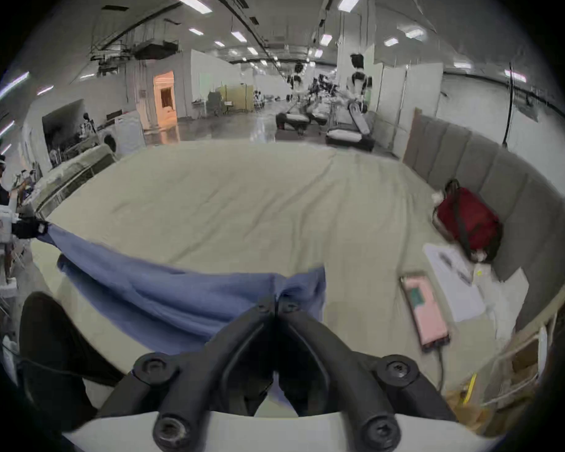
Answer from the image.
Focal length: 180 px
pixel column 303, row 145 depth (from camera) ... 932 millimeters
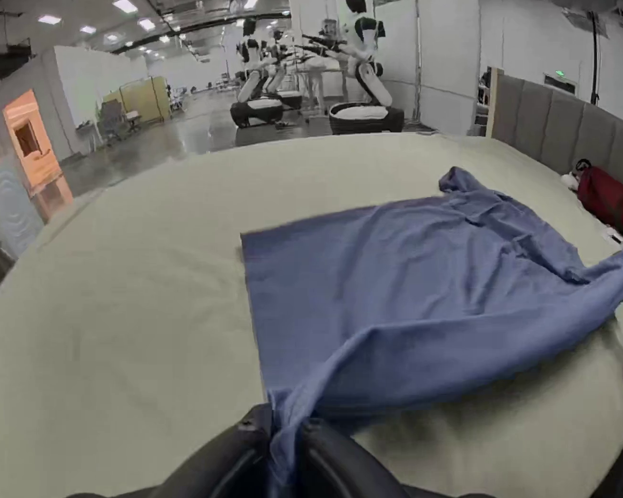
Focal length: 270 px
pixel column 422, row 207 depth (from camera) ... 503 millimeters
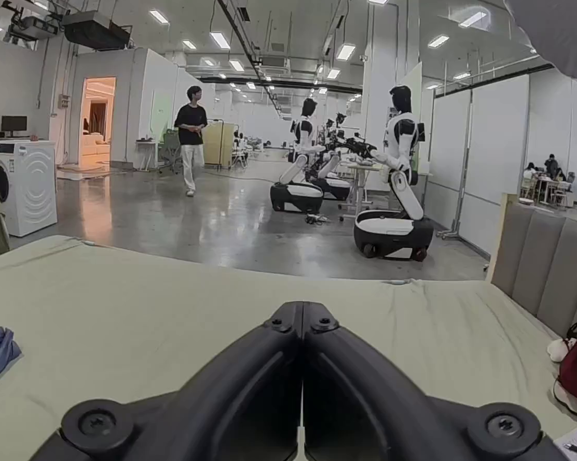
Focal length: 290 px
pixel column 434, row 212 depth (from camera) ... 3679 millimeters
